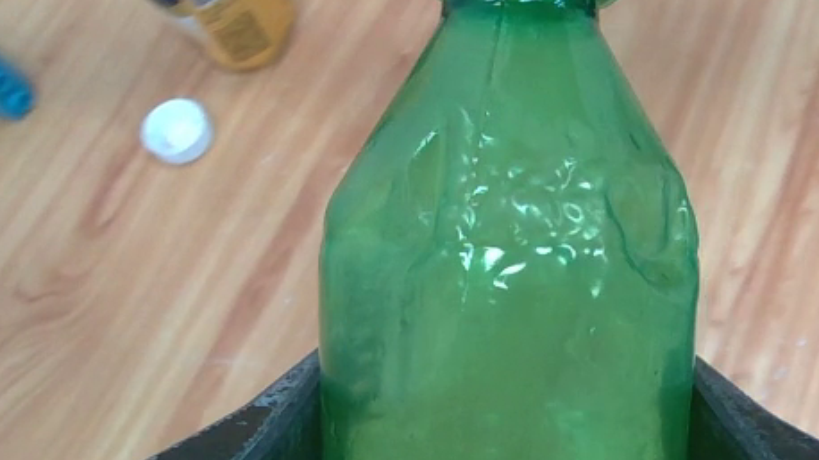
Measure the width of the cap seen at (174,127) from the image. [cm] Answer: 3 cm
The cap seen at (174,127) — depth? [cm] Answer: 37 cm
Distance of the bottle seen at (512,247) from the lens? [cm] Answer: 10 cm
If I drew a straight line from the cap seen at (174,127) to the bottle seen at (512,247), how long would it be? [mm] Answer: 324 mm
